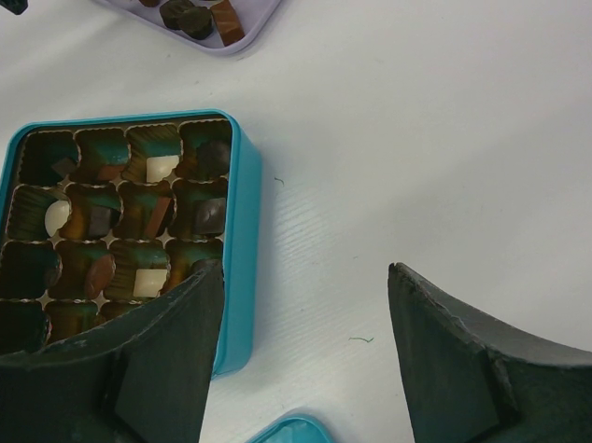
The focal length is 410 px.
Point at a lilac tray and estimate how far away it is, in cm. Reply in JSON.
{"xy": [213, 47], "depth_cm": 36.0}
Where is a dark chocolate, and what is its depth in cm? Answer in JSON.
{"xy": [210, 209], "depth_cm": 28.8}
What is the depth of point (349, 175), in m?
0.314
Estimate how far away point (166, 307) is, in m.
0.099
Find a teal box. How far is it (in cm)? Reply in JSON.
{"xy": [37, 263], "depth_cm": 29.9}
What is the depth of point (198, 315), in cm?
11.3
